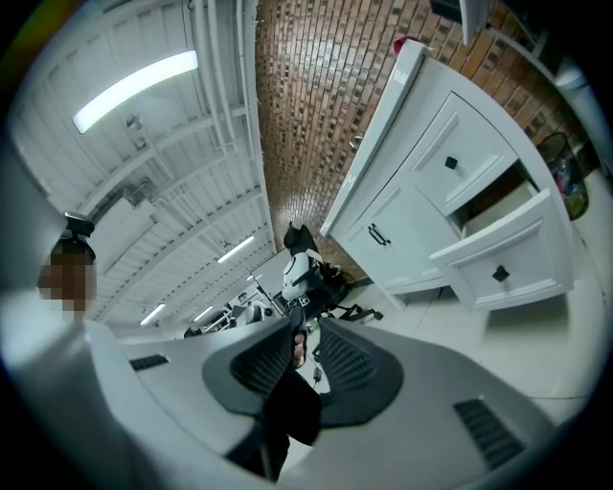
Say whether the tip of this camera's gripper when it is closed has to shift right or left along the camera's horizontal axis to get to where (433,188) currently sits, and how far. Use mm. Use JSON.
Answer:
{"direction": "right", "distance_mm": 380}

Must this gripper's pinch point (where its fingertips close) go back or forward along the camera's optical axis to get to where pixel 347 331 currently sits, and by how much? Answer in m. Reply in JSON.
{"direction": "back", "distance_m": 0.028}

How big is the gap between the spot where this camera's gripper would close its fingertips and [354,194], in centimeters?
57.2

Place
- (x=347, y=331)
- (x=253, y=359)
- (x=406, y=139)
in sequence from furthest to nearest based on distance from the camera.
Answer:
1. (x=406, y=139)
2. (x=347, y=331)
3. (x=253, y=359)

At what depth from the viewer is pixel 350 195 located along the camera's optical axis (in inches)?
23.19

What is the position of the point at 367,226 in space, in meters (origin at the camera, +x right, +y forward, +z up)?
(0.268, 0.624, 0.071)

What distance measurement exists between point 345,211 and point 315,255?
42.9 centimetres

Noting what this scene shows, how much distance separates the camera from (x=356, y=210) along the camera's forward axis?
24.36 inches

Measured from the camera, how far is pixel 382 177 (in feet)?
1.46

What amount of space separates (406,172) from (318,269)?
70.1cm

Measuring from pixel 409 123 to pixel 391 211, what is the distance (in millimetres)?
303

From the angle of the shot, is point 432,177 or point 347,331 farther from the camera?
point 432,177

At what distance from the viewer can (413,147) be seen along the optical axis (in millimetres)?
314

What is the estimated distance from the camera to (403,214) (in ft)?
1.51

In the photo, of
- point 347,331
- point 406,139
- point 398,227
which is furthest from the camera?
point 398,227

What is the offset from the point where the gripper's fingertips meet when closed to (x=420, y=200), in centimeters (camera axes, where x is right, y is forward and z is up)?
(36.9, 27.9, 18.6)

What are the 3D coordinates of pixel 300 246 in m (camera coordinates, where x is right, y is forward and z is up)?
(-0.062, 1.183, -0.036)

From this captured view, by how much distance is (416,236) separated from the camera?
0.46 metres

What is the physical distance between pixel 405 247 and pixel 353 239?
10.89 inches

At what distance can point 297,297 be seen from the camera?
34.37 inches

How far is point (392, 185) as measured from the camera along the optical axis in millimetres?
434

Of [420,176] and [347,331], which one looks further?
[420,176]

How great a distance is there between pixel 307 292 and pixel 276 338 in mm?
855

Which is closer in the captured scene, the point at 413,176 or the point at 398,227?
the point at 413,176

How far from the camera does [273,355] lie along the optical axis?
76 mm

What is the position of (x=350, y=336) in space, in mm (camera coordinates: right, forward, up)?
(24, 73, -55)

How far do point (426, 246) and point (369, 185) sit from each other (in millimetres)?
315
